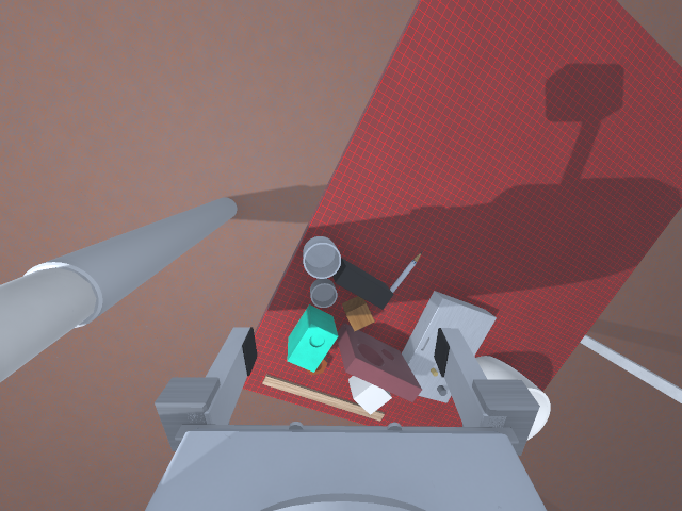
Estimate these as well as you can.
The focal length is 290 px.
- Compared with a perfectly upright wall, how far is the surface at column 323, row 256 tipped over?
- ~90°
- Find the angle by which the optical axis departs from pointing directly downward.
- ~18°
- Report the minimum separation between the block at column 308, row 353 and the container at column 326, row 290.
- ~1 centimetre
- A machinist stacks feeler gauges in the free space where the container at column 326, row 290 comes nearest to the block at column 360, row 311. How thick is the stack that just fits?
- ~2 centimetres
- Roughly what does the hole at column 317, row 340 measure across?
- ~2 centimetres
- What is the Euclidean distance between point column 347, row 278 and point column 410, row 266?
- ~11 centimetres
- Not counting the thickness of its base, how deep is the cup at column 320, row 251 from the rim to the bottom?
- ~4 centimetres
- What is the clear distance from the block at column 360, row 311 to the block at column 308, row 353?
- ~2 centimetres
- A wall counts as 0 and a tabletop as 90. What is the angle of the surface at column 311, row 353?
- ~90°
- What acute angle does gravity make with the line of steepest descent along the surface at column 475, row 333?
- ~90°
